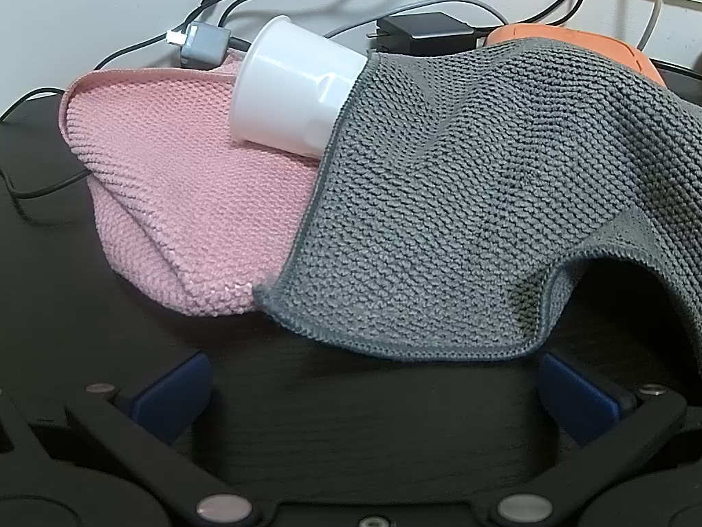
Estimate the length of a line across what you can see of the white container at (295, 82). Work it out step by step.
Physical size ≈ 5.5 cm
Opposite edges: (264, 145), (317, 35)
Size in the image = √((317 − 264)² + (145 − 35)²) = 122 px
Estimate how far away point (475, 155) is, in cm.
19.0
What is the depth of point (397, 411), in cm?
14.7
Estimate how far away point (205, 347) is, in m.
0.17
